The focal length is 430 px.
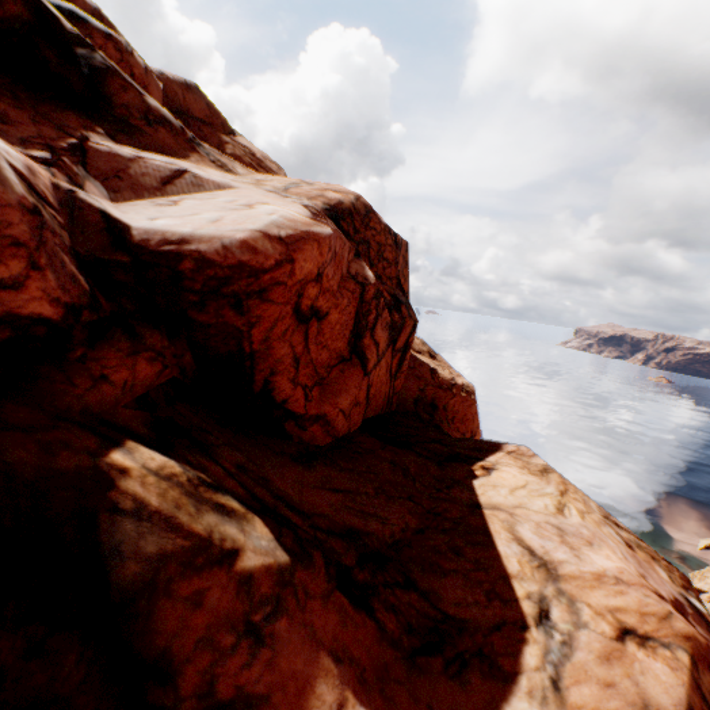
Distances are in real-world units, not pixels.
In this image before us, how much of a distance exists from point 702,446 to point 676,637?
9126 centimetres

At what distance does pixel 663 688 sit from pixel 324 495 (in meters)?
6.51

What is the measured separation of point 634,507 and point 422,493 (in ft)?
166

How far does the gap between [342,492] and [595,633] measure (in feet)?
17.2

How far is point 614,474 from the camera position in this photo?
2308 inches

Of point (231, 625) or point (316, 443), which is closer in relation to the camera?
point (231, 625)

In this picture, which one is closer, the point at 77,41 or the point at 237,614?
the point at 237,614

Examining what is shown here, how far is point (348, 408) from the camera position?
497 inches

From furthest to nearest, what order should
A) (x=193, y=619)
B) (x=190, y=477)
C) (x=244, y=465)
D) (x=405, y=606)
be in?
(x=244, y=465)
(x=405, y=606)
(x=190, y=477)
(x=193, y=619)

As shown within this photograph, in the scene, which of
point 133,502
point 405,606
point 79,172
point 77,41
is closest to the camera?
point 133,502

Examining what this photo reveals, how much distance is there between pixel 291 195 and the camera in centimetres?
1520

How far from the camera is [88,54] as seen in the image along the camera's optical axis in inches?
553

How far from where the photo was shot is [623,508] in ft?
159

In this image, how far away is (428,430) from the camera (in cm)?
1650

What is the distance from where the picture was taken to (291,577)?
658 cm

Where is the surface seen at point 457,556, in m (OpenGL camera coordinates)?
(2.10, -4.19, -8.87)

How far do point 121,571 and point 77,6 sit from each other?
80.9 feet

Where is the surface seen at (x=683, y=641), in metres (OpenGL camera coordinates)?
(5.76, -5.05, -7.62)

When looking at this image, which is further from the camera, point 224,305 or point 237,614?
point 224,305

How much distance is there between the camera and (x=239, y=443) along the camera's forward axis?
960 cm

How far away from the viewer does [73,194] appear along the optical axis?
8.88m

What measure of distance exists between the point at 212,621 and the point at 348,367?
329 inches

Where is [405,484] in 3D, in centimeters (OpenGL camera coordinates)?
(126, -330, -1091)
